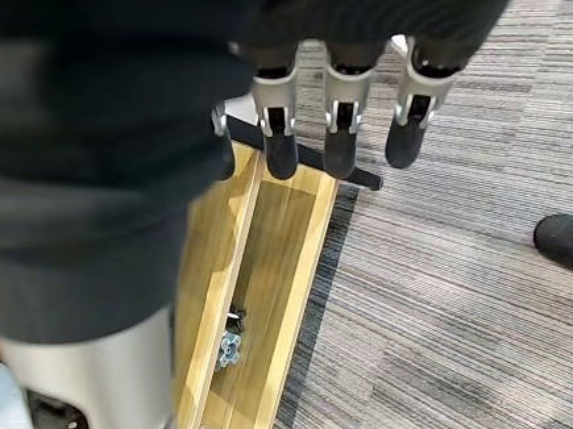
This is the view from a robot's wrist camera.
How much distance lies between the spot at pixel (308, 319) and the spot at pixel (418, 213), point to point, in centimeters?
Roughly 28.7 cm.
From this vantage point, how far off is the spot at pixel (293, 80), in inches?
The camera is 5.4 in from the spot at pixel (293, 80).
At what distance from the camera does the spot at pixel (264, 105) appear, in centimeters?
Somewhere near 14.8 cm.
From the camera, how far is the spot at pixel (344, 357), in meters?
It's about 0.746 m away.
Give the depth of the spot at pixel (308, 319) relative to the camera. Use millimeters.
Depth: 802 mm.
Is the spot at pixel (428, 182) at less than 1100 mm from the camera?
yes
